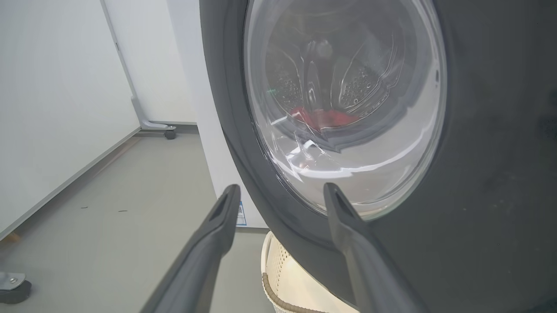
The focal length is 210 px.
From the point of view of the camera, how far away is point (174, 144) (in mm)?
1045

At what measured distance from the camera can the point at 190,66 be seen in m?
0.364

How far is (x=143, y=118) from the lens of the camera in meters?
1.052

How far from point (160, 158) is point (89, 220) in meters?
0.363

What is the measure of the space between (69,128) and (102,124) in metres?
0.136

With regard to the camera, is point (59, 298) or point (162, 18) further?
point (162, 18)

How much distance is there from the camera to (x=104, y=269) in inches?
20.66

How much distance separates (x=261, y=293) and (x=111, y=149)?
0.887m

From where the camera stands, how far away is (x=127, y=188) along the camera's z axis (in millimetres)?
797

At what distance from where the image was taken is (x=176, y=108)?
3.331 ft

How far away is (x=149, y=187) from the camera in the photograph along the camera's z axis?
2.621 ft

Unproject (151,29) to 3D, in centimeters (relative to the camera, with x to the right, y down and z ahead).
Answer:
(-51.9, -50.1, 81.9)

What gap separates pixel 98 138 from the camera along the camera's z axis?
32.94 inches

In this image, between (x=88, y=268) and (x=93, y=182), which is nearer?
(x=88, y=268)

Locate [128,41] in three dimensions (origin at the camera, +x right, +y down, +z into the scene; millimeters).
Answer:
(-638, -476, 852)

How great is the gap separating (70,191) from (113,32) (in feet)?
2.192

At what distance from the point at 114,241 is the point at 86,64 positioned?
66.3 cm

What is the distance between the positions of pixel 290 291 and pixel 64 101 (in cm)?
94.7

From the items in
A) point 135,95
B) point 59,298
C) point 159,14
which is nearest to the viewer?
point 59,298

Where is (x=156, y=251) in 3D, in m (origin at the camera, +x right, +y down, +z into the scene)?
(-0.345, 0.273, 0.575)

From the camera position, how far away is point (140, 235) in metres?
0.619

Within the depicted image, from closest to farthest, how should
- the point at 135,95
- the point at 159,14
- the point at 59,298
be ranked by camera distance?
the point at 59,298 → the point at 159,14 → the point at 135,95

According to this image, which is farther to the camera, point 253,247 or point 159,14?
point 159,14
